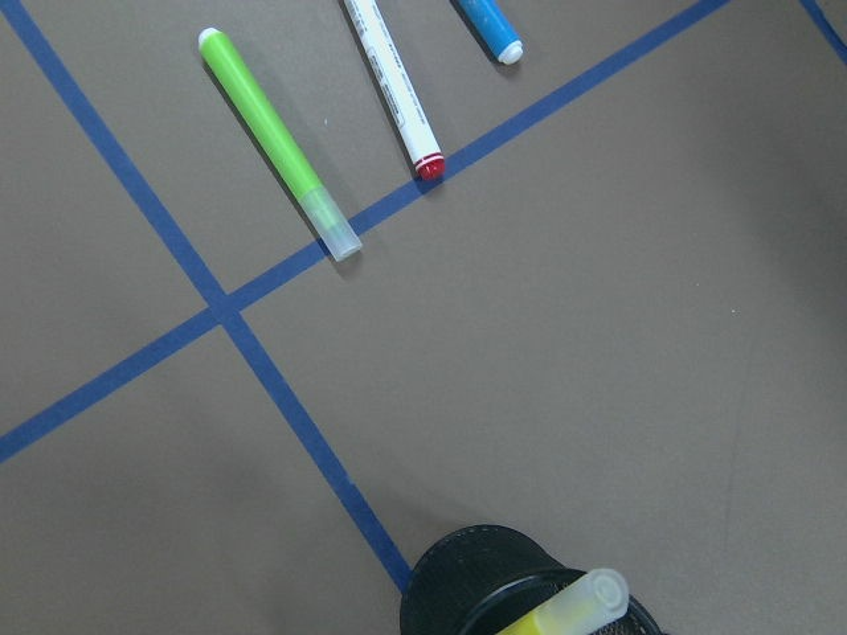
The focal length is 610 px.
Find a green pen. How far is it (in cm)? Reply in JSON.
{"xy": [219, 52], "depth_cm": 30.3}
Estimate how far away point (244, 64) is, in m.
0.308
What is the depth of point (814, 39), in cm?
37.4
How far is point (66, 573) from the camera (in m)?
0.273
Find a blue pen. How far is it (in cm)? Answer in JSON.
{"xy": [495, 29], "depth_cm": 32.8}
